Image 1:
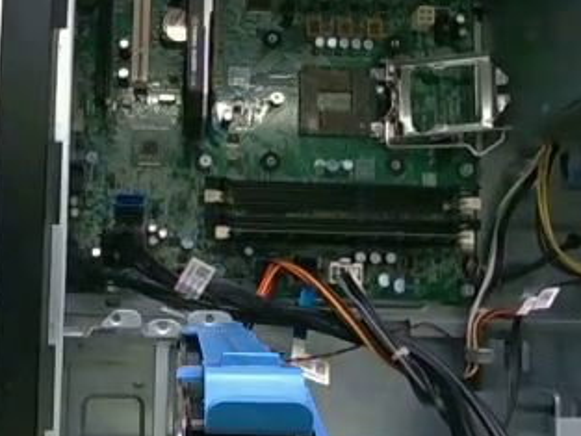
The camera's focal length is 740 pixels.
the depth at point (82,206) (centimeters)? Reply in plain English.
41.6 cm, roughly.
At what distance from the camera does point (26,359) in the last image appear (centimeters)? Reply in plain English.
25.4 cm from the camera.
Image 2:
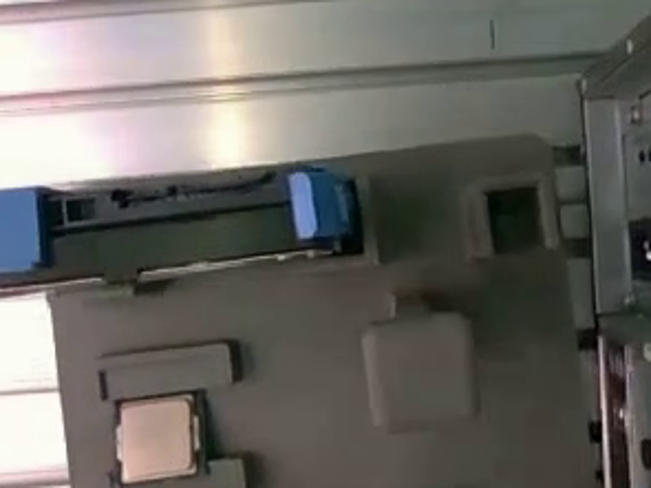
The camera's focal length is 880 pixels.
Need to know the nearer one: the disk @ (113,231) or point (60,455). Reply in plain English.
The disk @ (113,231), it seems.
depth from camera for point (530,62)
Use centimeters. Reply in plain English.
It's about 37.4 cm away.
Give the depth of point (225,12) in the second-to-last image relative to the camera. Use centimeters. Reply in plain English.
44.9 cm.
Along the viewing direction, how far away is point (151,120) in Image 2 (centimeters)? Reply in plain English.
The depth is 38.7 cm.
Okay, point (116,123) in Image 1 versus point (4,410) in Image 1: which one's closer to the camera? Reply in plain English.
Point (4,410) in Image 1 is nearer the lens.
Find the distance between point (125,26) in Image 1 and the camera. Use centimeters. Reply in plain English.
The depth is 43.3 cm.
